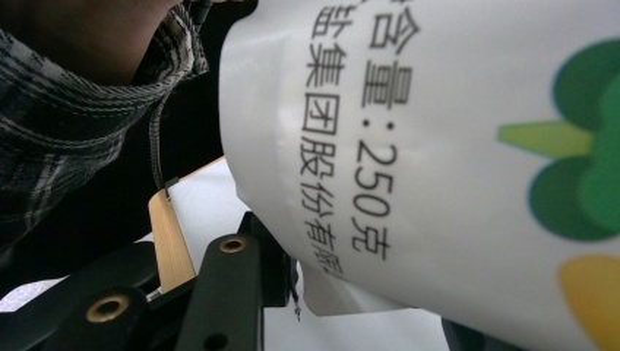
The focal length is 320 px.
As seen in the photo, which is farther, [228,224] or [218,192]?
[218,192]

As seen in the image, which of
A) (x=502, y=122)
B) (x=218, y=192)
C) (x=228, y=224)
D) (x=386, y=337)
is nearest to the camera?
(x=502, y=122)

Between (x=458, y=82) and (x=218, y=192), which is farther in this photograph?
(x=218, y=192)

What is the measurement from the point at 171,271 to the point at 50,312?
6.37 inches

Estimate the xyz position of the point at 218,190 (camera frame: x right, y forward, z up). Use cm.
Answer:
(-10.4, 36.5, -1.8)

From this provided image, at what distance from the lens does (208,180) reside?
39.4cm

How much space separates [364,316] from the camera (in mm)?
196

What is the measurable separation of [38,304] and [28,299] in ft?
0.082

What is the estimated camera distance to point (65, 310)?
339 millimetres

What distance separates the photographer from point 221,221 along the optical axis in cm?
32.0

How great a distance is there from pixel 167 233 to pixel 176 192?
0.065m

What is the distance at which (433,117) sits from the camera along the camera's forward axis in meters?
0.048

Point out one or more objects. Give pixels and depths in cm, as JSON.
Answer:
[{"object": "white bag", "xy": [439, 146], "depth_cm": 4.8}]

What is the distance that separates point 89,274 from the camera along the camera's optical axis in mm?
376

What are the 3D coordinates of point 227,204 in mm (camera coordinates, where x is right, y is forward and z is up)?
(-87, 339, -31)

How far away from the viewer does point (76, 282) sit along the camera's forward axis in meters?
0.369

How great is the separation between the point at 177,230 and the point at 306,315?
0.642 feet

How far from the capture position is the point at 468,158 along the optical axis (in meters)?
0.046
